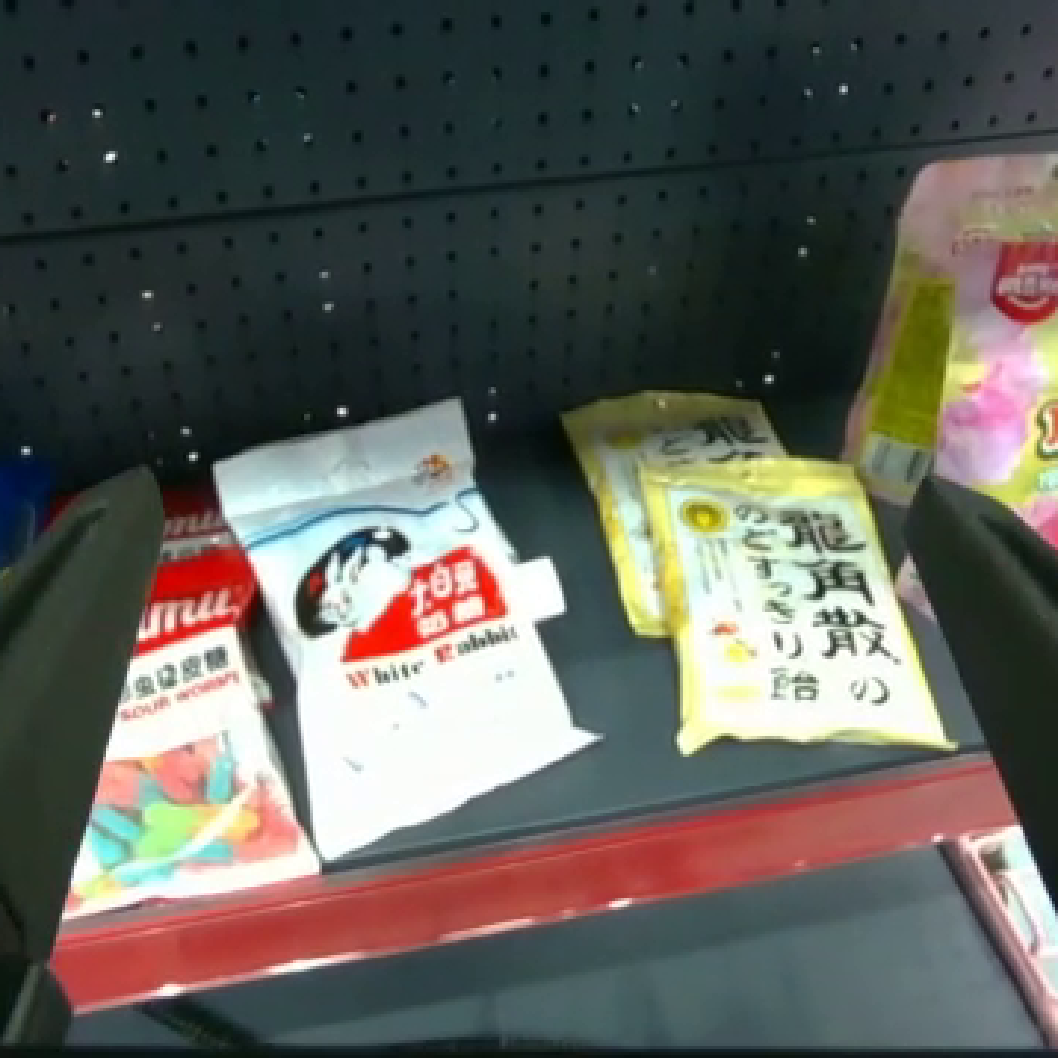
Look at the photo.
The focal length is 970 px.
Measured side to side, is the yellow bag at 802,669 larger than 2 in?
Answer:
Yes
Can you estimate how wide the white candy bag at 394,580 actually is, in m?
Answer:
I'd estimate 0.13 m.
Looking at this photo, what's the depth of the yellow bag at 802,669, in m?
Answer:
Depth: 0.49 m.
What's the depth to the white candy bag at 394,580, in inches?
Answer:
The white candy bag at 394,580 sits about 20 in away.
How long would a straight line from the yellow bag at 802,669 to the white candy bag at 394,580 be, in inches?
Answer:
About 8 in.
